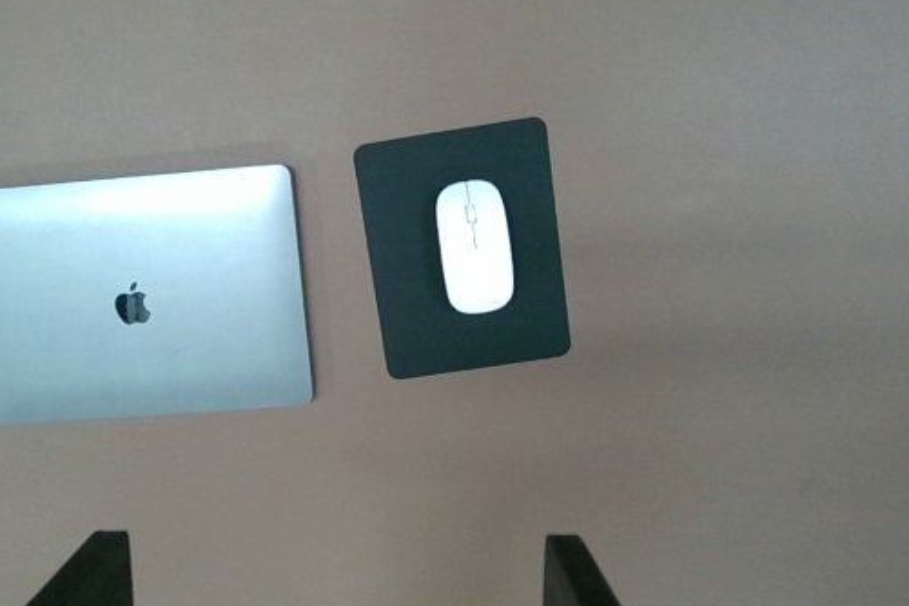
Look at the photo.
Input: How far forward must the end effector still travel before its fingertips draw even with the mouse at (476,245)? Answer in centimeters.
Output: about 42.8 centimeters
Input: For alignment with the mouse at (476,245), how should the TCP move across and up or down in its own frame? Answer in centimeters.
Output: 8.8 centimeters right; 7.4 centimeters up
